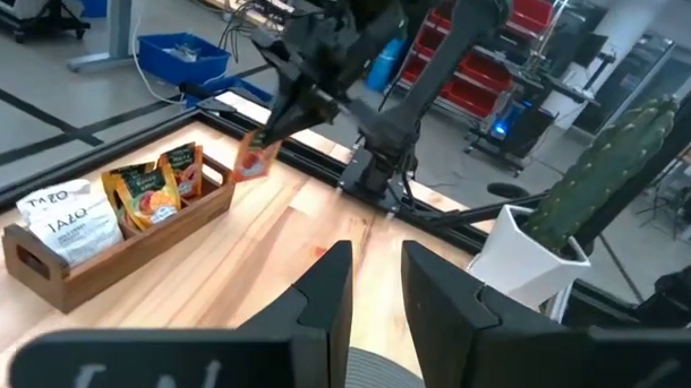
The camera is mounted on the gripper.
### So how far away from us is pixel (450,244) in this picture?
698 mm.

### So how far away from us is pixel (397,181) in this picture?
740 mm.

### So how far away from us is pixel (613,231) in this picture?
3578 mm.

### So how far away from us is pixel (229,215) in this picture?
536 mm.

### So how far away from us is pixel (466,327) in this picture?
61 mm.

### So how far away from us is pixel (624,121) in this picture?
454 mm.

